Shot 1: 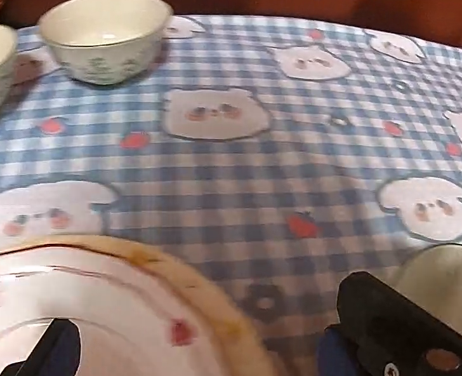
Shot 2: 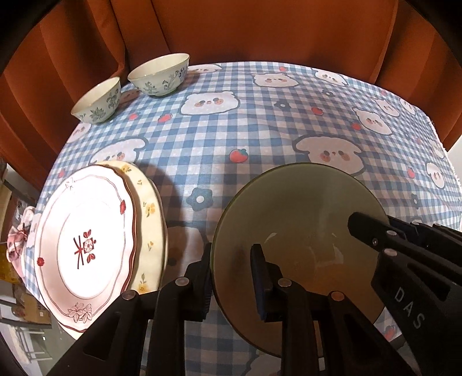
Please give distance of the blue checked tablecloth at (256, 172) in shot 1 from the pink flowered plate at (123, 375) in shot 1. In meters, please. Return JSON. {"estimate_m": 0.19}
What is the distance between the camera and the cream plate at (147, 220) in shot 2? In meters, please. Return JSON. {"estimate_m": 0.13}
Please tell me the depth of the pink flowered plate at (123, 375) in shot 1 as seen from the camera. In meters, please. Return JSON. {"estimate_m": 0.17}
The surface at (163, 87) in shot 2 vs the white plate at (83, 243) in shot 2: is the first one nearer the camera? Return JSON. {"estimate": false}
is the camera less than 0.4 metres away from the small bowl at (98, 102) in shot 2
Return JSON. {"estimate": true}
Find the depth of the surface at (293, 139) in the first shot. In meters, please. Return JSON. {"estimate_m": 0.35}
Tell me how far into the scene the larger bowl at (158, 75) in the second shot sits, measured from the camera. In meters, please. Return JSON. {"estimate_m": 0.22}
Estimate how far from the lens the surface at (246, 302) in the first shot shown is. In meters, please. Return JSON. {"estimate_m": 0.24}
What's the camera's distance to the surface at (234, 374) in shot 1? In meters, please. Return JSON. {"estimate_m": 0.17}
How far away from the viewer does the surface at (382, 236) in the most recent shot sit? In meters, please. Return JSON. {"estimate_m": 0.08}
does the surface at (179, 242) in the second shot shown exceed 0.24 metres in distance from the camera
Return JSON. {"estimate": false}
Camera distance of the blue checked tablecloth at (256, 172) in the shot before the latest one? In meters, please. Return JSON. {"estimate_m": 0.32}
